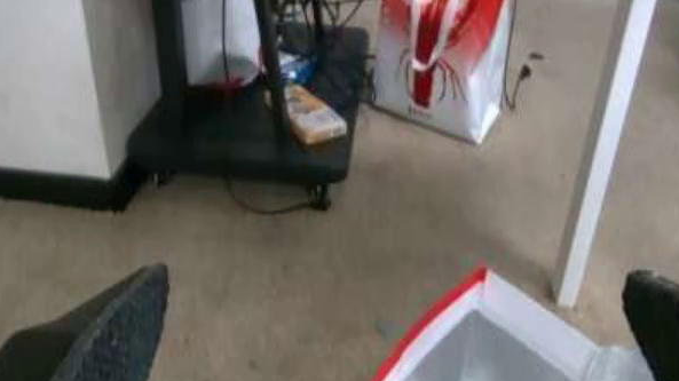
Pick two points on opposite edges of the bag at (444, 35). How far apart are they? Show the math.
Real size ≈ 29.1 cm
Edge pixels: (380, 28), (506, 43)
Apparent size = √((506 − 380)² + (43 − 28)²) = 127 px
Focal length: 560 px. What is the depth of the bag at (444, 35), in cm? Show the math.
Depth = focal length × real size ÷ apparent size = 560 × 29.1 ÷ 127 = 128.3 cm
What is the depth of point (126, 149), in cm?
105.1
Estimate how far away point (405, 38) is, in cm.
127.2
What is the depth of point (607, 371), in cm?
37.0
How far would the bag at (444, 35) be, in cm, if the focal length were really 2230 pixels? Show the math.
Depth = focal length × real size ÷ apparent size = 2230 × 29.1 ÷ 127 = 511.0 cm
